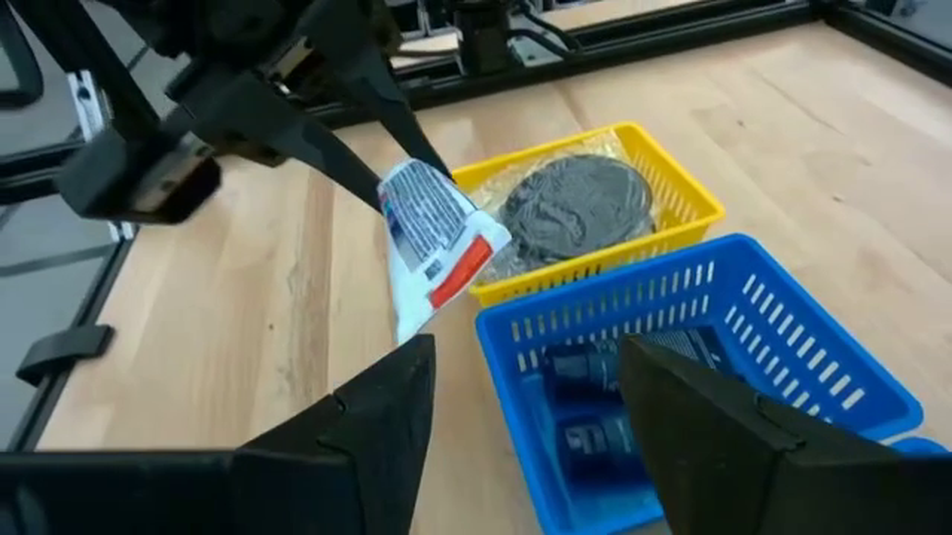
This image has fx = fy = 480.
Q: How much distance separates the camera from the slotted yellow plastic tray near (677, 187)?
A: 29.6 cm
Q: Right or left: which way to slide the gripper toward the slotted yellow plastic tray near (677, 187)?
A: right
